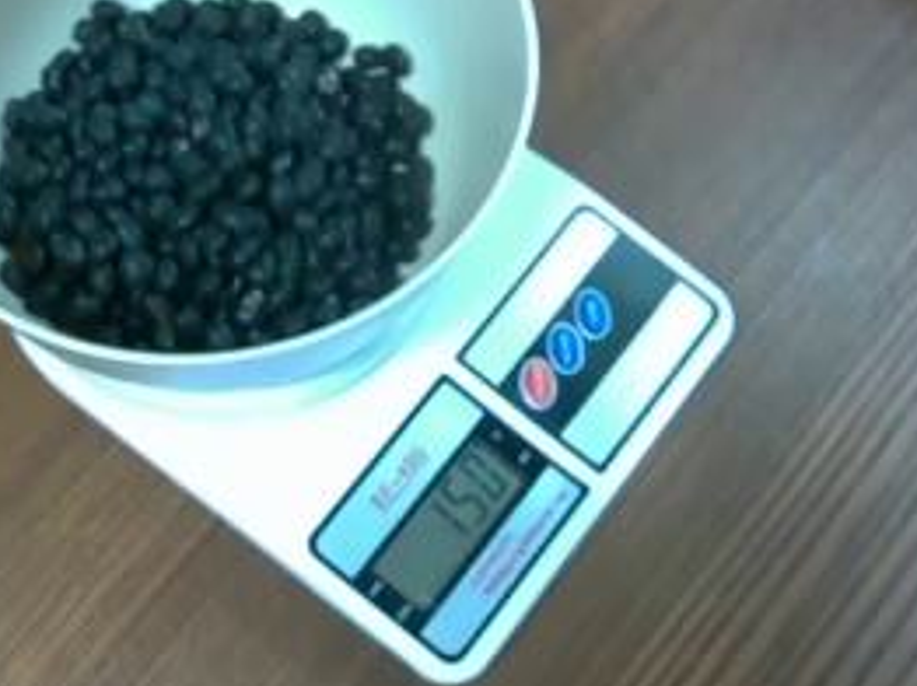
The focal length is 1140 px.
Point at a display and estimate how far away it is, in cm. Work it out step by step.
Position in the image: (481, 484)
Edge pixels: (399, 590), (502, 457)
Size in pixels = sqrt((502 - 399)**2 + (590 - 457)**2) = 168 px
Actual size ~ 5.0 cm
Depth = focal length * actual size / size in pixels = 1140 * 5.0 / 168 = 33.9 cm
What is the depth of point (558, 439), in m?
0.34
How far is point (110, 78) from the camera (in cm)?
33.3
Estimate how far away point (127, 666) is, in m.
0.34
